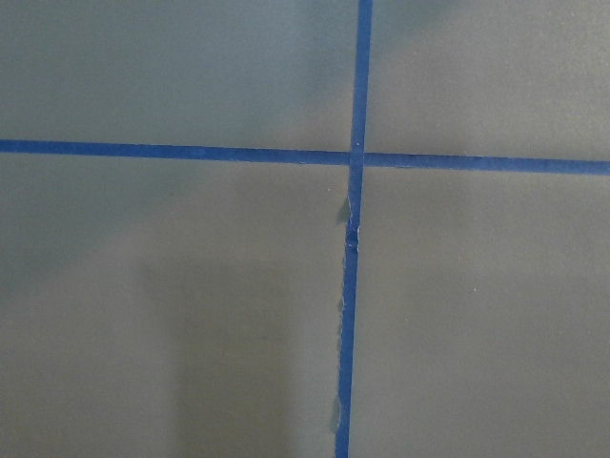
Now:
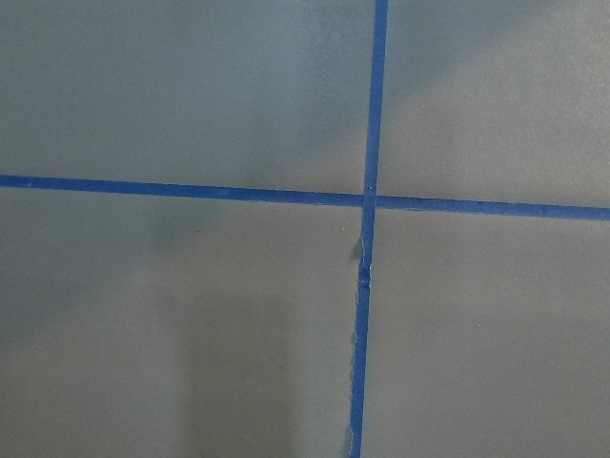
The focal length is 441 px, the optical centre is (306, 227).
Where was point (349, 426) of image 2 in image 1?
[337, 398]
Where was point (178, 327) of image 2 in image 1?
[155, 297]
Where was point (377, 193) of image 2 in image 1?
[365, 149]
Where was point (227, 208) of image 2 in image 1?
[204, 169]
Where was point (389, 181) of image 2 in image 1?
[378, 137]
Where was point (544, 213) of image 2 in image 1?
[546, 168]
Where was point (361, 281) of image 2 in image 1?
[348, 244]
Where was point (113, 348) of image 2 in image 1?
[87, 320]
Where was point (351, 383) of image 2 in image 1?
[339, 352]
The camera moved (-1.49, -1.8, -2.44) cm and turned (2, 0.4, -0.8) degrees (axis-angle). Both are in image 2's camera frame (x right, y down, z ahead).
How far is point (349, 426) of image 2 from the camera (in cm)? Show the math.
In image 1: (337, 398)
Lens distortion: small
With the camera's turn undone = (337, 398) rotated by (-2, -0.4, 0.8) degrees = (332, 416)
Disparity in x = 332 - 349 = -17 px
Pixels from centre = 332 - 306 = 26 px
Depth = (focal length · move right - pixels from centre · move ahead) / disparity = (441 · (-1.49) - 26 · (-2.44)) / (-17) = (-657.09 - (-63.44)) / (-17) = -593.65 / (-17) = 34.9 cm
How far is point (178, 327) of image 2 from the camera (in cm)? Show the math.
In image 1: (155, 297)
Lens distortion: small
With the camera's turn undone = (155, 297) rotated by (-2, -0.4, 0.8) degrees = (150, 311)
Disparity in x = 150 - 178 = -28 px
Pixels from centre = 150 - 306 = -156 px
Depth = (focal length · move right - pixels from centre · move ahead) / disparity = (441 · (-1.49) - (-156) · (-2.44)) / (-28) = (-657.09 - 380.64) / (-28) = -1037.73 / (-28) = 37.1 cm
